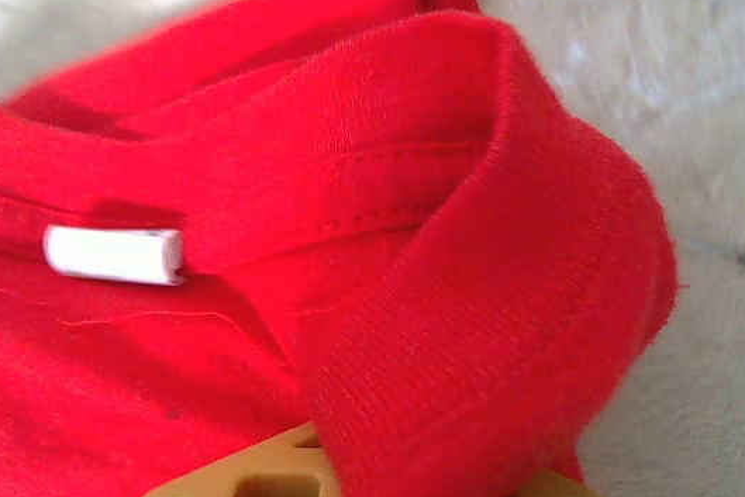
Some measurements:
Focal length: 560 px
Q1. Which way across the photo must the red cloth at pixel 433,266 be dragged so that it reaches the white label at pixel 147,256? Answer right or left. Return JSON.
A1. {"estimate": "left"}

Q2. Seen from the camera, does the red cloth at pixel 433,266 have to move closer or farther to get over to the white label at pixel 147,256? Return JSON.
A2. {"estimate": "farther"}

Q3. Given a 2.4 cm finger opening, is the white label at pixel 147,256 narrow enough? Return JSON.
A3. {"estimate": true}

